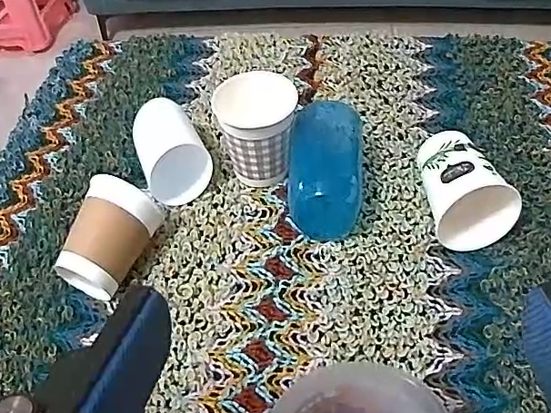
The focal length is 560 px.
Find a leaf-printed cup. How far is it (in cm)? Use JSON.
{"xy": [468, 190], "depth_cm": 40.5}
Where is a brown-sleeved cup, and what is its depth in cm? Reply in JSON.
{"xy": [109, 235], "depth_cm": 39.5}
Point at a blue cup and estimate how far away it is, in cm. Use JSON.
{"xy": [325, 170], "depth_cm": 42.9}
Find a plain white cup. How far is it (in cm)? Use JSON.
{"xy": [173, 152], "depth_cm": 44.5}
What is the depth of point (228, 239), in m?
0.46
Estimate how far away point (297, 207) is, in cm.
42.6
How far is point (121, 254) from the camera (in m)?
0.40
